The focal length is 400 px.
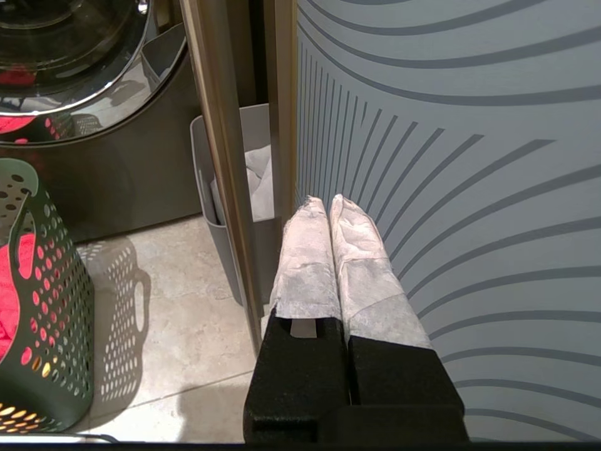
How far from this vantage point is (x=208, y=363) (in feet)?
2.45

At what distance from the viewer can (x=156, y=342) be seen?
767 mm

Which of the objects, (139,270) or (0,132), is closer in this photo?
(0,132)

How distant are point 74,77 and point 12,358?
0.42 meters

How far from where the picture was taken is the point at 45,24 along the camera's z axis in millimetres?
549

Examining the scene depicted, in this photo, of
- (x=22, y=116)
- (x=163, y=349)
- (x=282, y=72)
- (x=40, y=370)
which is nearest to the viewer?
(x=282, y=72)

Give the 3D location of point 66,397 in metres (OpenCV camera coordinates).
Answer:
(-0.348, 0.255, 0.591)

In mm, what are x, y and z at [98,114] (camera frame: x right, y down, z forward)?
(-331, -181, 655)

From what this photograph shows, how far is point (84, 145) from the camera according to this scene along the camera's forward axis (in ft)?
2.29

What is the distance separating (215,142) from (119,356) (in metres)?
0.62

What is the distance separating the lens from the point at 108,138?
0.70m

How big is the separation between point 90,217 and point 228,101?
688 millimetres

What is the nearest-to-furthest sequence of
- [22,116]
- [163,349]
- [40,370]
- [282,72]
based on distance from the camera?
[282,72] < [40,370] < [22,116] < [163,349]

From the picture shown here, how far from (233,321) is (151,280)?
0.659ft

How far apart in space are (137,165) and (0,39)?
27.9 centimetres

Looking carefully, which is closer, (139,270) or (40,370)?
(40,370)

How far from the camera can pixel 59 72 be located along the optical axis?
1.986ft

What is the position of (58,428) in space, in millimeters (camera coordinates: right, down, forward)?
(-375, 315, 616)

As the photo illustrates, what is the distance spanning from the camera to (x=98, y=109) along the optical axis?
650 millimetres

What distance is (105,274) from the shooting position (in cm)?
84.9

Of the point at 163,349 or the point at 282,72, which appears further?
the point at 163,349

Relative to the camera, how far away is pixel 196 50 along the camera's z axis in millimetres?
228

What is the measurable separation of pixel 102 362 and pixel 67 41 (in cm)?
54.6
